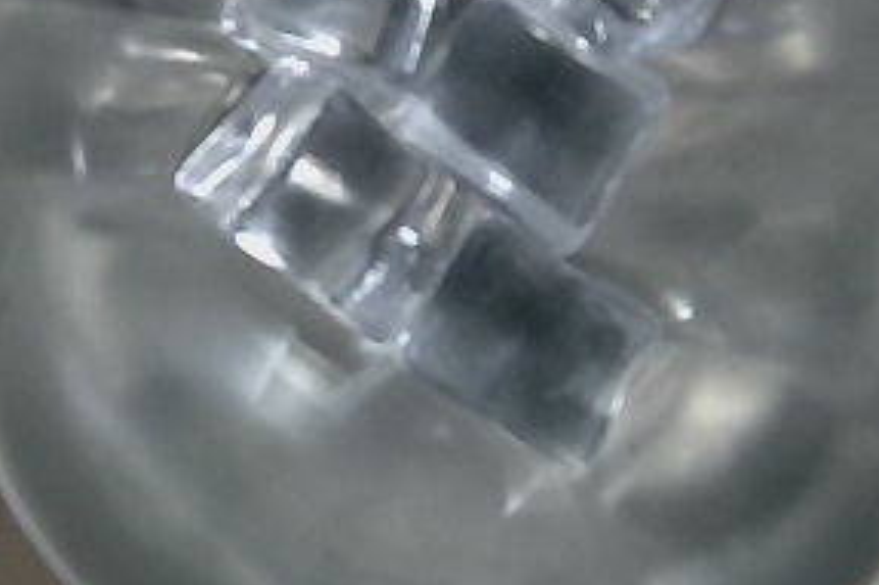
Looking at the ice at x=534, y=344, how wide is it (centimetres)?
1.9 centimetres

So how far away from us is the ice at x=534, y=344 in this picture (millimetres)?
122 millimetres

